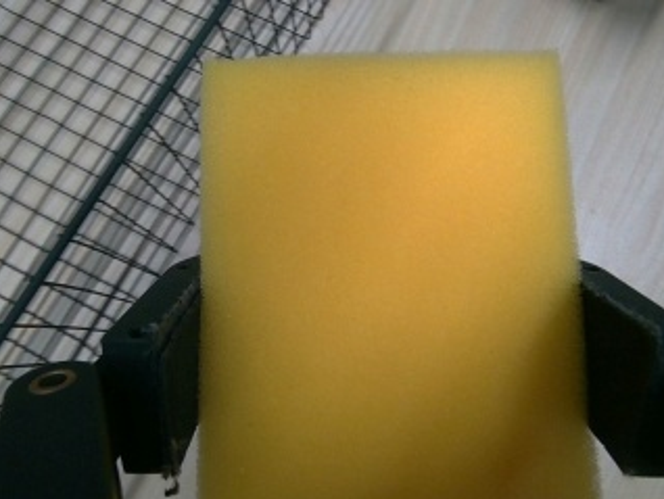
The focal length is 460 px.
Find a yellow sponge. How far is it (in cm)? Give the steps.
Location: (389, 272)
Edges: (203, 276), (577, 276)
Size in the image = 577 − 203 = 374 px
Physical size ≈ 6.7 cm
Distance = focal length × physical size / size in the image = 460 × 6.7 / 374 = 8.2 cm
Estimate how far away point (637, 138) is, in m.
0.214
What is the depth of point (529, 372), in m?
0.077
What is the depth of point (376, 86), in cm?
7.9
